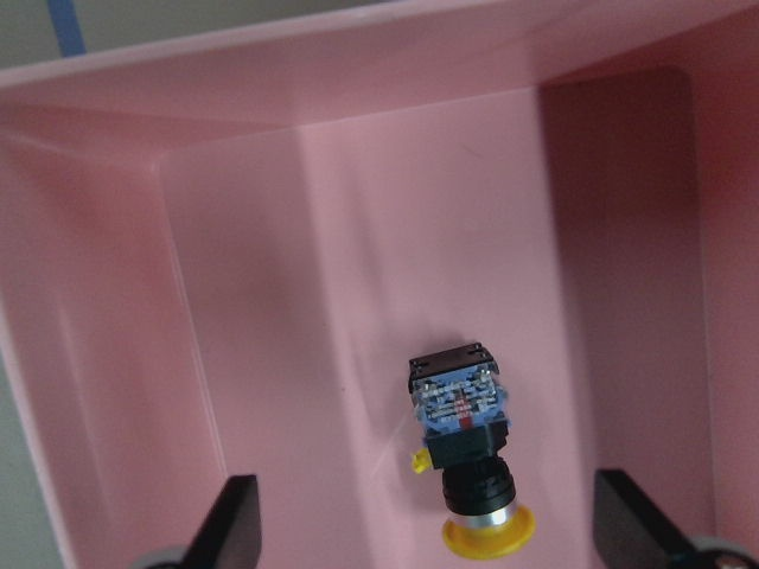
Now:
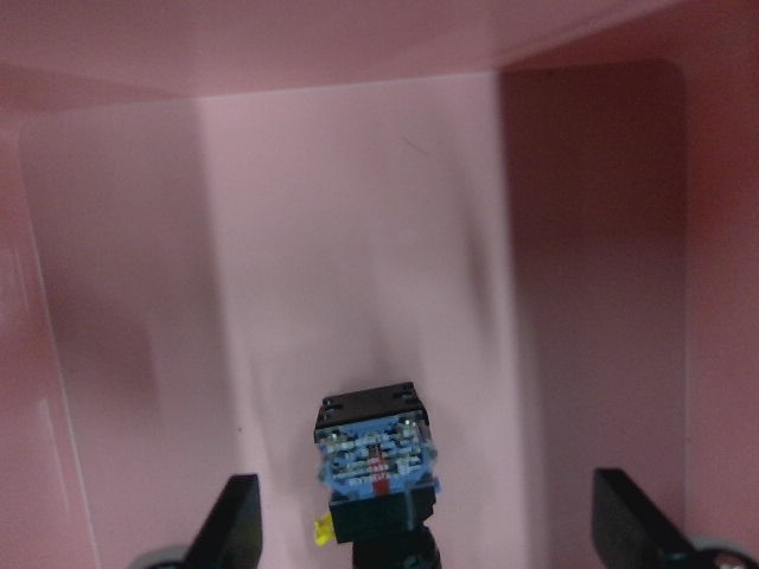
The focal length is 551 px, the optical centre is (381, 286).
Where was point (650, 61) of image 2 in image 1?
[661, 68]
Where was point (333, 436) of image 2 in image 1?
[426, 386]
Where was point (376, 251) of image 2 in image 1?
[445, 239]
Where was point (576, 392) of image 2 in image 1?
[615, 343]
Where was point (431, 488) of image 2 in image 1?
[504, 422]
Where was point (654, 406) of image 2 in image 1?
[679, 350]
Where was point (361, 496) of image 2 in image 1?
[450, 430]
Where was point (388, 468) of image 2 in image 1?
[471, 407]
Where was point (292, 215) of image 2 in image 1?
[376, 214]
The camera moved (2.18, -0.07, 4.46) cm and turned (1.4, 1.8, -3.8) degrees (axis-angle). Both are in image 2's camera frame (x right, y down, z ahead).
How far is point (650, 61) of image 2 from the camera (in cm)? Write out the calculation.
In image 1: (661, 68)
Lens distortion: small
With the camera's turn undone = (661, 68) rotated by (-1.4, -1.8, 3.8) degrees = (650, 105)
Parallax in y = 105 − 61 = 44 px
Pixels from centre = 105 − 286 = -181 px
Depth = (focal length × move down − pixels from centre × move ahead) / parallax = (551 × (-0.07) − (-181) × 4.46) / 44 = (-38.57 − (-807.26)) / 44 = 768.69 / 44 = 17.5 cm
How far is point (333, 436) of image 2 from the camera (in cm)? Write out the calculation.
In image 1: (426, 386)
Lens distortion: small
With the camera's turn undone = (426, 386) rotated by (-1.4, -1.8, 3.8) degrees = (402, 402)
Parallax in x = 402 − 333 = 69 px
Pixels from centre = 402 − 381 = 21 px
Depth = (focal length × move right − pixels from centre × move ahead) / parallax = (551 × 2.18 − 21 × 4.46) / 69 = (1201.18 − 93.66) / 69 = 1107.52 / 69 = 16.1 cm
